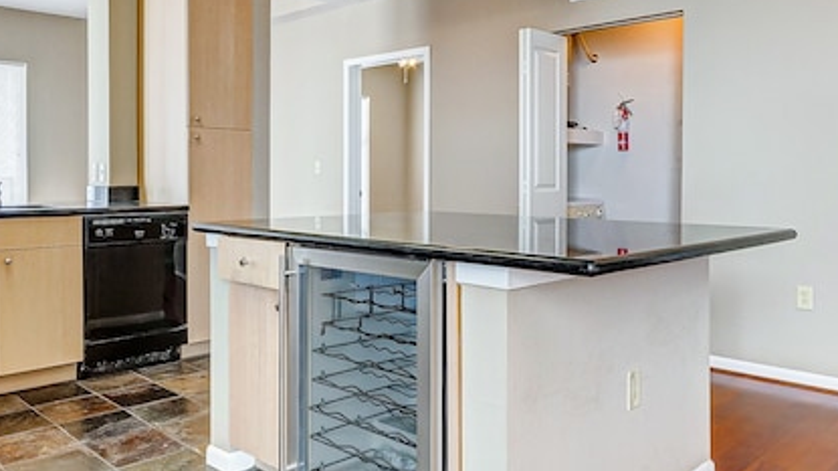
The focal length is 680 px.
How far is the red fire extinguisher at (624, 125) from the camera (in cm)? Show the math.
Edge pixels: (625, 98), (621, 152)
Physical span ~ 38.8 cm
Apparent span = sqrt((625 - 621)**2 + (152 - 98)**2) = 54 px
Depth = focal length * physical span / apparent span = 680 * 38.8 / 54 = 488.6 cm
